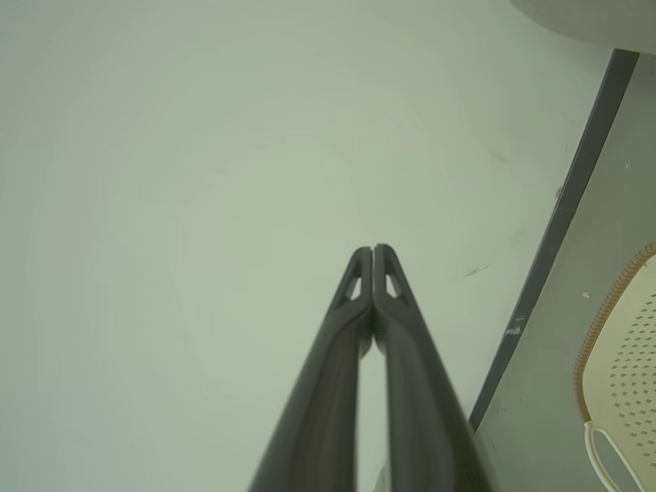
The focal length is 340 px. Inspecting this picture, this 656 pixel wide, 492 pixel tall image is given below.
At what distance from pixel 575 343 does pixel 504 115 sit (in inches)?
17.78

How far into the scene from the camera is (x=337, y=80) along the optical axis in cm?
46.4

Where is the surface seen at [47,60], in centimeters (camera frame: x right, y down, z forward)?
(-35.8, -23.7, 44.0)

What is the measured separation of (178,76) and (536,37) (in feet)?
1.594

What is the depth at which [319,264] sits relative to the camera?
66.2 cm

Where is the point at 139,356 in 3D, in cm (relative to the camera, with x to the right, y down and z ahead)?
(-42.6, 25.1, 79.7)

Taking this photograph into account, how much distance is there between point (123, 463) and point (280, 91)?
128.1cm

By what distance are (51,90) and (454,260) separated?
27.25 inches

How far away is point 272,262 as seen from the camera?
656 millimetres

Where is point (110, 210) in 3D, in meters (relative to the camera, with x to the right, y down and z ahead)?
(-0.355, -0.058, 0.577)

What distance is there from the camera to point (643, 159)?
444 millimetres

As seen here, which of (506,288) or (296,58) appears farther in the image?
(506,288)

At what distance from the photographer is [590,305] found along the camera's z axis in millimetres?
558

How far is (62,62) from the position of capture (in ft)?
1.456

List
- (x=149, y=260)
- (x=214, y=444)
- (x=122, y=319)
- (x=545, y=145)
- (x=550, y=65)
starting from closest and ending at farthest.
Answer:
1. (x=550, y=65)
2. (x=545, y=145)
3. (x=149, y=260)
4. (x=122, y=319)
5. (x=214, y=444)

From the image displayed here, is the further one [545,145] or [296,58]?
[545,145]

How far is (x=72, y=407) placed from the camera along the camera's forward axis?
0.923 meters

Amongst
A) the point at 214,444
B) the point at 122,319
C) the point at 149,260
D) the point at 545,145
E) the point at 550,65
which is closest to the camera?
the point at 550,65

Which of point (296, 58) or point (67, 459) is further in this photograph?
point (67, 459)

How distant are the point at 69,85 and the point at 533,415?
1.062 metres

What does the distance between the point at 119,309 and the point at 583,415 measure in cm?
81.1

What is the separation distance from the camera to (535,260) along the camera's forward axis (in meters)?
0.660

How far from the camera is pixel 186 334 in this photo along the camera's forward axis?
756mm
